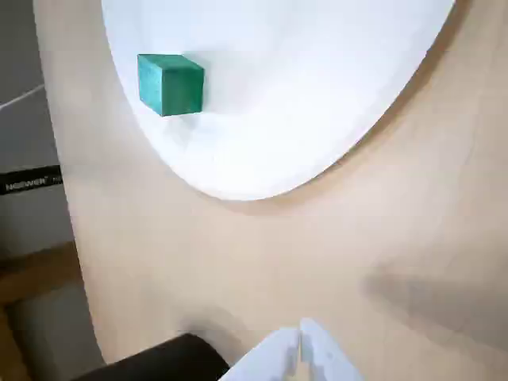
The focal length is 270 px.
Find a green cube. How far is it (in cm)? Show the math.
Location: (171, 84)
Endpoints: (139, 85), (203, 85)
Size in pixels = 203 − 139 = 64 px
Physical size ≈ 3.0 cm
Distance from the camera = focal length × physical size ÷ size in pixels = 270 × 3.0 ÷ 64 = 12.7 cm
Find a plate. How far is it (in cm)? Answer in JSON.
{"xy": [317, 95], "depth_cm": 9.9}
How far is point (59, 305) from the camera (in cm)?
64.3
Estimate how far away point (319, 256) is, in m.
0.125
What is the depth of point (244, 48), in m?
0.116
